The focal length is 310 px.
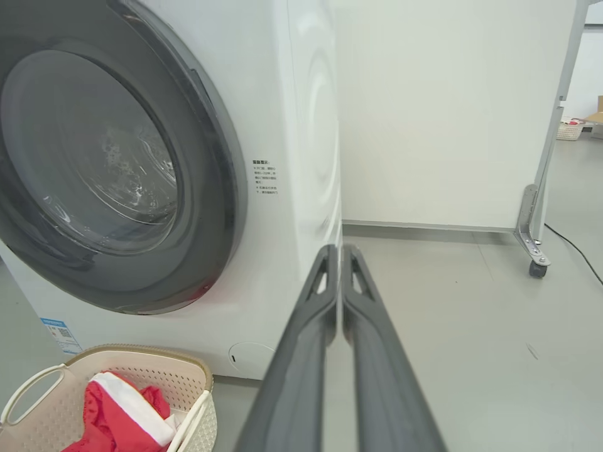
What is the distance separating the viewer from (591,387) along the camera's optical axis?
0.528 meters

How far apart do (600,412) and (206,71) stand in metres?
0.818

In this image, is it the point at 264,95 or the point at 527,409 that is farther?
the point at 527,409

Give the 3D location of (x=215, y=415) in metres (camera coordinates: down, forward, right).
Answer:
(0.299, 0.494, -0.136)

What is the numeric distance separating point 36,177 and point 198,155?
0.301m

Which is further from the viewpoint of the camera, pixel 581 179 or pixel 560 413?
pixel 581 179

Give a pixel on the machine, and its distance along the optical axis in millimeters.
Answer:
(302, 125), 408 millimeters

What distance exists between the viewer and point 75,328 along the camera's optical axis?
2.149 feet

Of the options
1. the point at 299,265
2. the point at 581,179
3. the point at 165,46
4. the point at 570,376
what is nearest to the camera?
the point at 165,46

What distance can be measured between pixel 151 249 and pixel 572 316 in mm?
918

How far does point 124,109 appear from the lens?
41.5cm

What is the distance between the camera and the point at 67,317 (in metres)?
0.643

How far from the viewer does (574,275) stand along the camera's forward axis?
2.674 feet

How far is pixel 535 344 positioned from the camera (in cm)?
63.3

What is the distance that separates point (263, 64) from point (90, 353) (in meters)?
0.567

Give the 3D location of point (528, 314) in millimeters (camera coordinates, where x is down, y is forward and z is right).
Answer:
(218, 710, 554)

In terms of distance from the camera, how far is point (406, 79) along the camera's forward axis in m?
0.702

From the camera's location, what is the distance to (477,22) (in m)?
0.573
